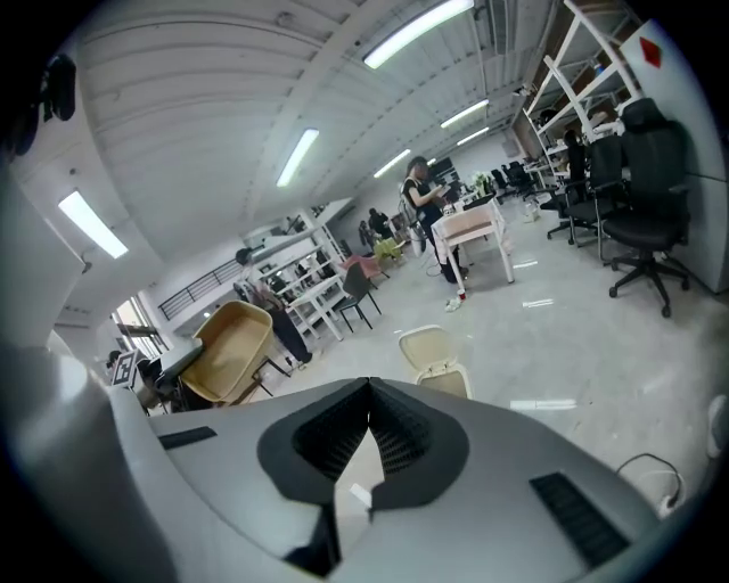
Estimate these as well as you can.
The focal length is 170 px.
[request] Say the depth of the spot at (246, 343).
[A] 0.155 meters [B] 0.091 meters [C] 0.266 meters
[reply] [C] 0.266 meters
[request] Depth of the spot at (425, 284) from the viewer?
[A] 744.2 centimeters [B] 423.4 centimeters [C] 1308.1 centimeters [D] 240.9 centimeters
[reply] [D] 240.9 centimeters
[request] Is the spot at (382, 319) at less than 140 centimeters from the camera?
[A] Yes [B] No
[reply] [B] No
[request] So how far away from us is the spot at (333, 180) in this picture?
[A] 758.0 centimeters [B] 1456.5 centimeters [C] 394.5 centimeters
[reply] [C] 394.5 centimeters
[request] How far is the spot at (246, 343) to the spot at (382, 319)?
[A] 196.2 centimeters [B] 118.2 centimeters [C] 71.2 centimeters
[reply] [A] 196.2 centimeters
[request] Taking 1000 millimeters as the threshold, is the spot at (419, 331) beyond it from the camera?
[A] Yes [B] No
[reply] [B] No
